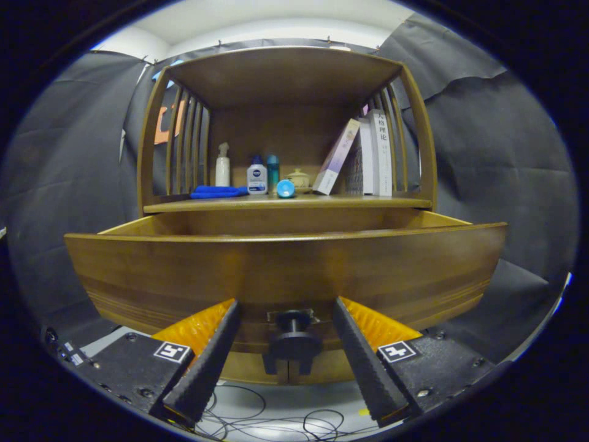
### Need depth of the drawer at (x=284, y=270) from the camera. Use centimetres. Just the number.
13.4

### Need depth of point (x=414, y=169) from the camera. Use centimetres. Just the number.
89.4

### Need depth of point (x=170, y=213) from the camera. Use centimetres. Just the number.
34.2

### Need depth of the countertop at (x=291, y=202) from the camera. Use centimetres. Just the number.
29.7

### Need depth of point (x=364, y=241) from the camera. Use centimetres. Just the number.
13.2

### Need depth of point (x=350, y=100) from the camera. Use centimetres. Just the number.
52.3

